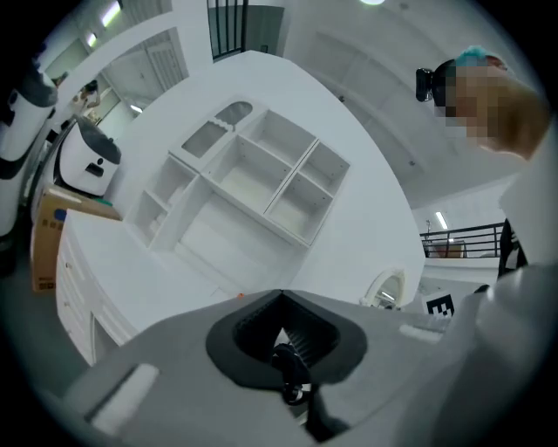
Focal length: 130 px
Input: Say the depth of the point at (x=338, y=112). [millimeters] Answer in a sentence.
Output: Measured from the camera, the point at (x=338, y=112) is 1140 millimetres away.
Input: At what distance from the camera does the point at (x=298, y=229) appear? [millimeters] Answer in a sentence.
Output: The camera is separated from the point at (x=298, y=229) by 877 millimetres.
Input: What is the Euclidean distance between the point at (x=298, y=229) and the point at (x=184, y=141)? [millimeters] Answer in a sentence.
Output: The real-world distance between the point at (x=298, y=229) and the point at (x=184, y=141) is approximately 891 millimetres.
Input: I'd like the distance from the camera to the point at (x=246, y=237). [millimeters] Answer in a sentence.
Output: The camera is separated from the point at (x=246, y=237) by 825 millimetres.
